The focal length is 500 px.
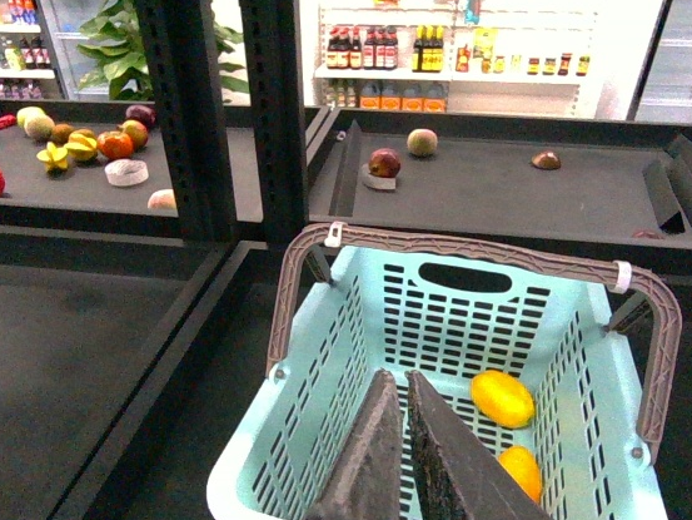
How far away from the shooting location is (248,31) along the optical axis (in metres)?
0.712

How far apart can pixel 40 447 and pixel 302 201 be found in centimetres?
51.5

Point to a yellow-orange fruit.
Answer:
[521,469]

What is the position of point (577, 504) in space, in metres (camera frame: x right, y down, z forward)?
(0.191, 0.201, 0.400)

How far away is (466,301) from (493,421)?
5.89 inches

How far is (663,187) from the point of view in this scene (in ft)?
3.793

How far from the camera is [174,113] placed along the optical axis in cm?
76.6

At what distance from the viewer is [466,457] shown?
0.237 ft

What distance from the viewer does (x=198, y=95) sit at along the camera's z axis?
0.774 meters

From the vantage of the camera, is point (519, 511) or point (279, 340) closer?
point (519, 511)

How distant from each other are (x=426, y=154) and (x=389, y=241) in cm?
109.4

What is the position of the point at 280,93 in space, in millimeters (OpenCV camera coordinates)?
(-97, -249, 756)

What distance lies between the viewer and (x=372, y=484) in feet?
0.216

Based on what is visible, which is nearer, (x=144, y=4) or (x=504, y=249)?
(x=504, y=249)

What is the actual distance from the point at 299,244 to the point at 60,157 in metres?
1.201

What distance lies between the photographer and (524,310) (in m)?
0.585

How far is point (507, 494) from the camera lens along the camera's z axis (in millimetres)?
65

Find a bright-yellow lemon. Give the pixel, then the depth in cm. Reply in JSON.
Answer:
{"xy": [503, 399], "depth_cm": 57.8}

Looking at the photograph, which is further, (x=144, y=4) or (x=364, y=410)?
(x=144, y=4)
